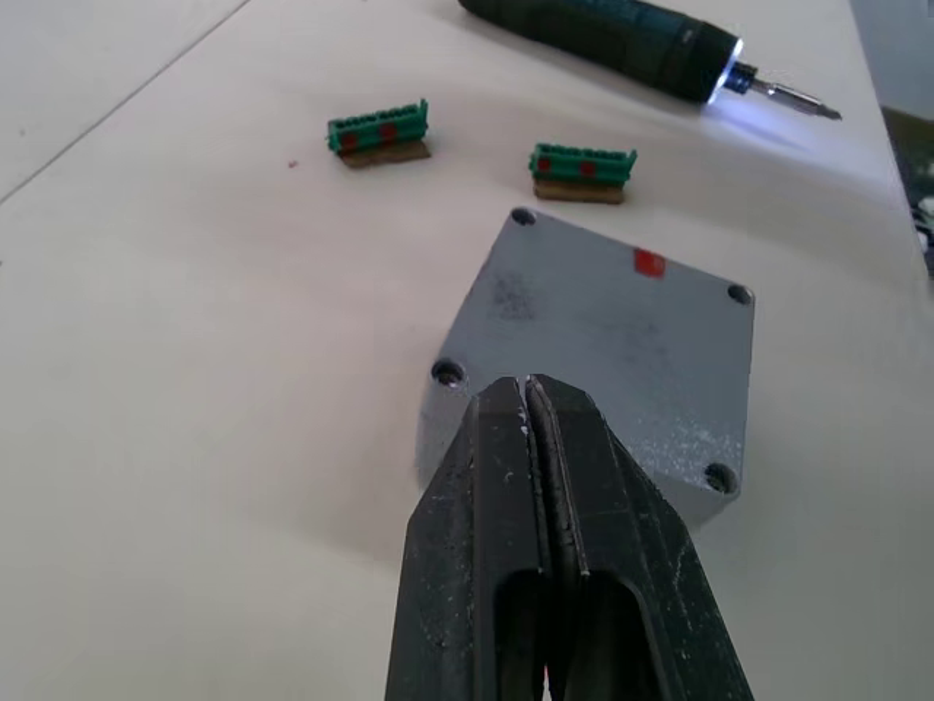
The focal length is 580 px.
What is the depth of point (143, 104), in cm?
24.2
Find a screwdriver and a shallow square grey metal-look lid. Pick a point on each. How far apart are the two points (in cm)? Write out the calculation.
Screwdriver: pixel (666, 50), depth ≈ 28.3 cm
Shallow square grey metal-look lid: pixel (634, 327), depth ≈ 15.1 cm
Difference across the image ≈ 15.3 cm
Depth difference = 28.3 − 15.1 = 13.2 cm
Total distance = √(difference across the image² + depth difference²) = √(15.3² + 13.2²) = 20.2 cm
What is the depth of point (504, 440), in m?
0.071
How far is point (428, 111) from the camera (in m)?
0.268
